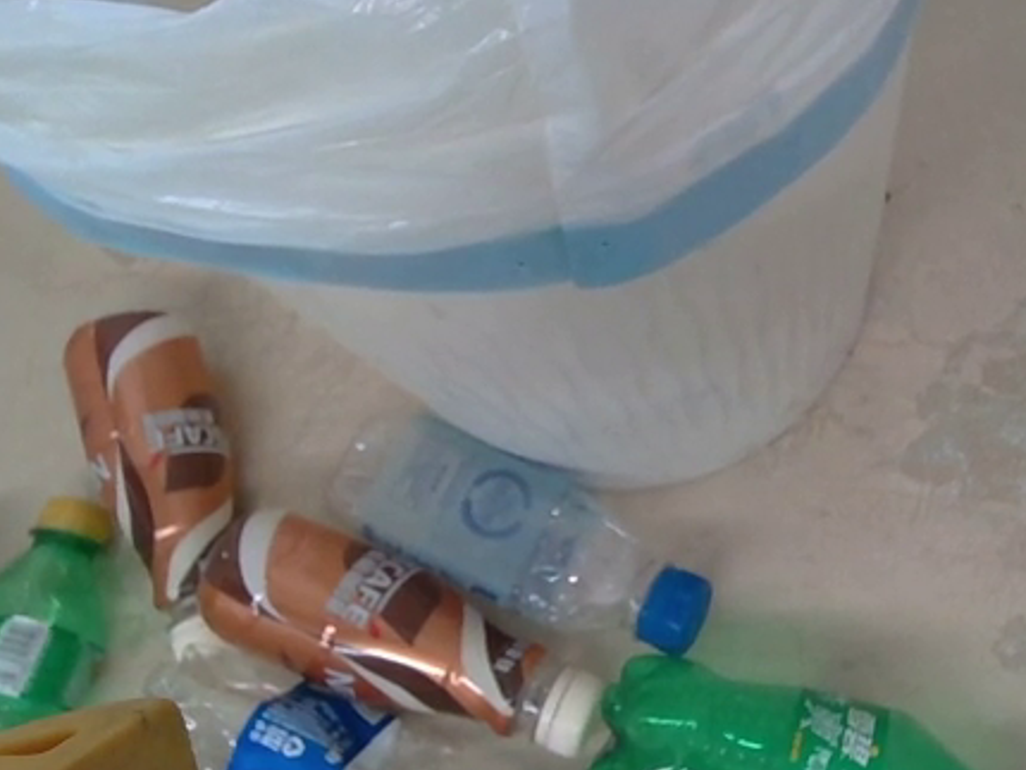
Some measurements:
Could the robot's hand less easily wrap fully around the blue cap seen at (676, 604) than around the blue-capped bottle seen at (497, 520)?
Answer:
No
After rotating the image 360 degrees, does the blue cap seen at (676, 604) appear to the left of the blue-capped bottle seen at (497, 520)?
Answer:
No
Does the blue cap seen at (676, 604) appear somewhere other than right of the photo's centre?
Answer:
No
When carrying the blue-capped bottle seen at (497, 520) past obstacles, does the arm need more clearance than with the blue cap seen at (676, 604)?
Answer:
Yes
